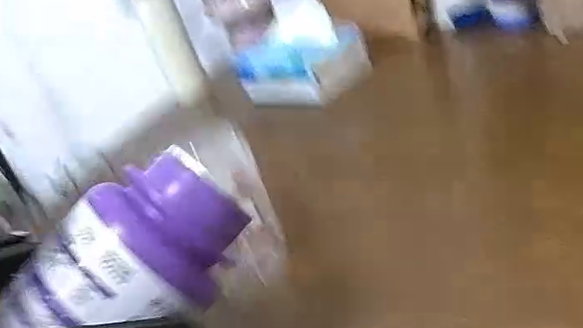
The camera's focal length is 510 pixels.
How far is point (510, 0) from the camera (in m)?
0.587
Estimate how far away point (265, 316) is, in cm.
30.9
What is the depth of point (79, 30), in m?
1.057
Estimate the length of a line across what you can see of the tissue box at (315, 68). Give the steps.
Physical span ≈ 16.6 cm
Endpoints: (241, 86), (368, 56)
Span in pixels = sqrt((368 - 241)^2 + (86 - 56)^2) = 130 px
